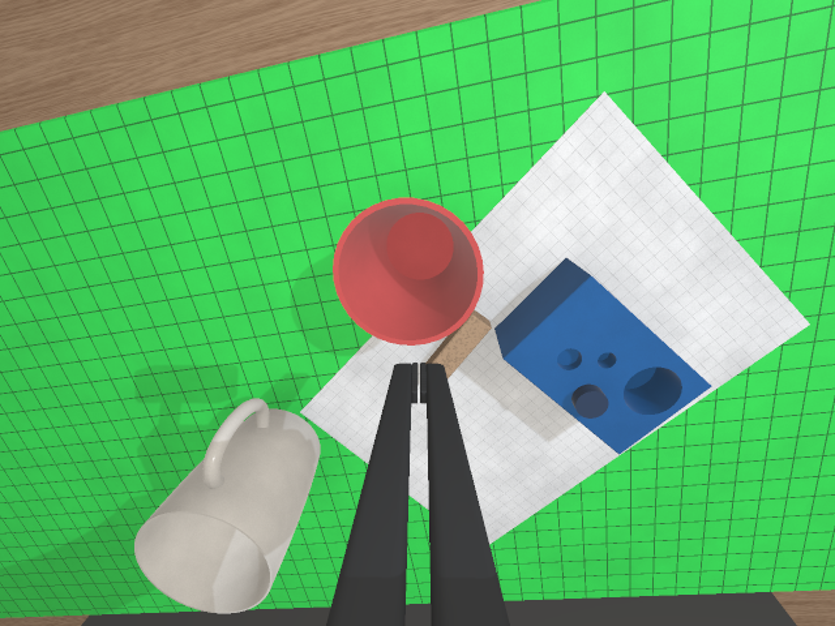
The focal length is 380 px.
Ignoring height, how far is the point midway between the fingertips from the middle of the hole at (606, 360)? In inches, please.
4.7 inches.
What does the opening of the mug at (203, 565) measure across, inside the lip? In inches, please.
3.4 inches.
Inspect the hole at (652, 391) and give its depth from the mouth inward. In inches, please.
1.3 inches.
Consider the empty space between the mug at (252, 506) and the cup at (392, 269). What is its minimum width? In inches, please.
4.8 inches.
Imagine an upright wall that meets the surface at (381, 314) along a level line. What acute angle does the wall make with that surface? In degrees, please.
8°.
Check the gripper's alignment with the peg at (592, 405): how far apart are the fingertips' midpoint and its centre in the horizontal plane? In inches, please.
4.9 inches.
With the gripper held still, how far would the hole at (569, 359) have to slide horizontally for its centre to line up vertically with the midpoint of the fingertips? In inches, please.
3.9 inches.
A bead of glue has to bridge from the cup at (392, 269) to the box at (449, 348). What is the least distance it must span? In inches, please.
1.2 inches.
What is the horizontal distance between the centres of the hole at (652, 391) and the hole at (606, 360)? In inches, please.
1.5 inches.
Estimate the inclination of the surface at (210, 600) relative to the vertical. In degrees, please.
0°.
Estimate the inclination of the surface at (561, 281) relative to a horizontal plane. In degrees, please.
90°.
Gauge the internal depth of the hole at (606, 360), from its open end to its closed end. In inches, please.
0.4 inches.
